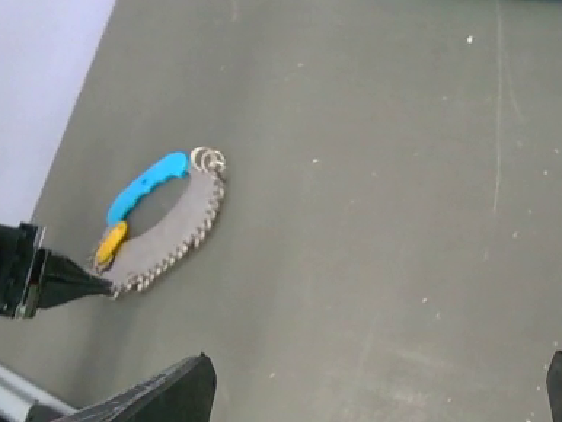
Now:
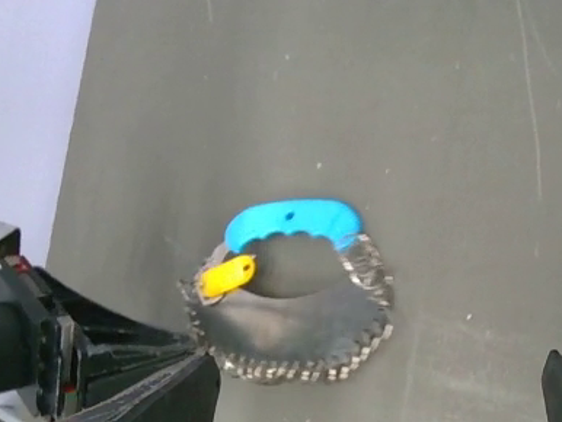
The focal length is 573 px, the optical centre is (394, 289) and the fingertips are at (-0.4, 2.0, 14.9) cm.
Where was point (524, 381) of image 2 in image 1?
[463, 356]
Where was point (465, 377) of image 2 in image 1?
[413, 348]
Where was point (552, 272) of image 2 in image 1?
[496, 273]
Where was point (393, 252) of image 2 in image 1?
[370, 240]
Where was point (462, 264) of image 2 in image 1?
[424, 257]
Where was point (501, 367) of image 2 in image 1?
[445, 343]
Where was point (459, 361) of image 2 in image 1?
[410, 335]
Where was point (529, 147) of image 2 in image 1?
[492, 172]
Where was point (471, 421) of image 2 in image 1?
[413, 384]
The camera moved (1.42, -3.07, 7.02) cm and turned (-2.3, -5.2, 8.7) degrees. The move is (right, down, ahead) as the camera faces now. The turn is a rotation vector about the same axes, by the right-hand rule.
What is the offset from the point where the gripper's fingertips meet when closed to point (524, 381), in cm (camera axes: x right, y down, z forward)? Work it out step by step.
In image 1: (463, 356)
Lens distortion: small
With the camera's turn undone = (463, 356) rotated by (2.3, 5.2, -8.7) degrees = (524, 318)
Disparity in y = 318 - 381 = -63 px
Pixels from centre = 318 - 289 = 29 px
Depth = (focal length * move down - pixels from centre * move ahead) / disparity = (573 * (-3.07) - 29 * 7.02) / (-63) = (-1759.11 - 203.58) / (-63) = -1962.69 / (-63) = 31.2 cm
Right of the camera = (x - centre x) * depth / focal length = (524 - 394) * 31.2 / 573 = 7.1 cm
Down from the camera = (y - centre y) * depth / focal length = (381 - 289) * 31.2 / 573 = 5.0 cm
From the fingertips = (right, down, depth) - fingertips = (7.1, 5.0, 31.2) - (-0.4, 2.0, 14.9) = (7.5, 3.0, 16.3) cm
Between the fingers? no
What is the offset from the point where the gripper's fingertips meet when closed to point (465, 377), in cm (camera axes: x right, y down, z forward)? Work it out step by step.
In image 1: (413, 348)
Lens distortion: small
With the camera's turn undone = (413, 348) rotated by (2.3, 5.2, -8.7) degrees = (472, 318)
Disparity in y = 318 - 377 = -59 px
Pixels from centre = 318 - 289 = 29 px
Depth = (focal length * move down - pixels from centre * move ahead) / disparity = (573 * (-3.07) - 29 * 7.02) / (-59) = (-1759.11 - 203.58) / (-59) = -1962.69 / (-59) = 33.3 cm
Right of the camera = (x - centre x) * depth / focal length = (465 - 394) * 33.3 / 573 = 4.1 cm
Down from the camera = (y - centre y) * depth / focal length = (377 - 289) * 33.3 / 573 = 5.1 cm
From the fingertips = (right, down, depth) - fingertips = (4.1, 5.1, 33.3) - (-0.4, 2.0, 14.9) = (4.5, 3.1, 18.4) cm
Between the fingers? no
